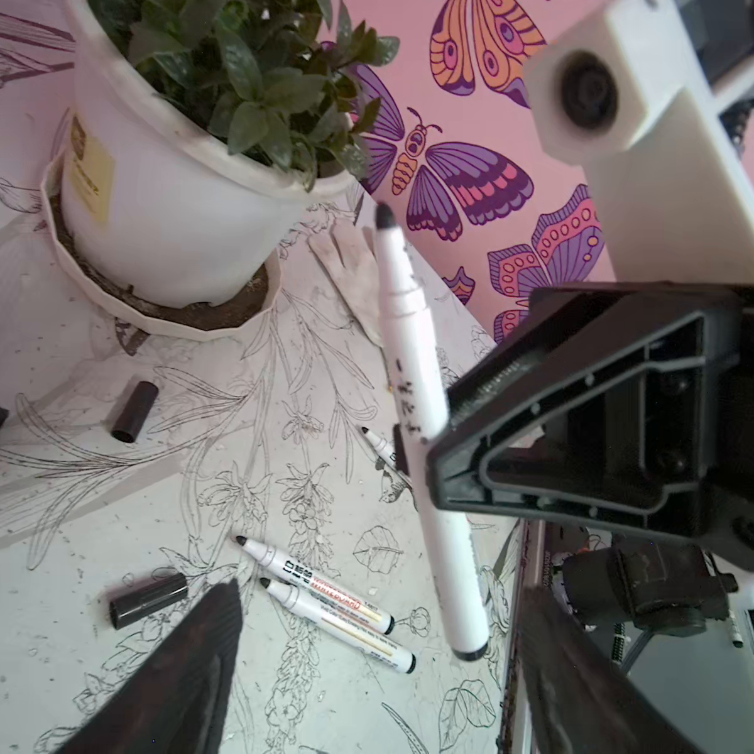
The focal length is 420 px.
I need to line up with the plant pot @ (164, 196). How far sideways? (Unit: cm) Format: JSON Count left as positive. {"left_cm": 10.9}
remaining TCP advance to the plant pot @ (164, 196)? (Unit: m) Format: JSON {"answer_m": 0.178}
